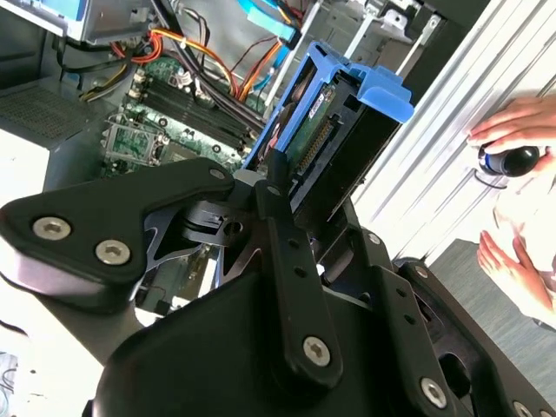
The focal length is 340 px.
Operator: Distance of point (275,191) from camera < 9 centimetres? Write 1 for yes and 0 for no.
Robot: 0
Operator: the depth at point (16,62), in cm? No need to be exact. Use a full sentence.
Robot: Point (16,62) sits 37 centimetres from the camera.
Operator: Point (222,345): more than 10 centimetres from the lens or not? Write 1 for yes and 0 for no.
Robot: 0
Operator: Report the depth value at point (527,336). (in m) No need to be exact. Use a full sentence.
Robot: In this image, the depth of point (527,336) is roughly 1.84 metres.
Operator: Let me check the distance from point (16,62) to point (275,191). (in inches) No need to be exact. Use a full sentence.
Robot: Between point (16,62) and point (275,191), the distance is 16 inches.
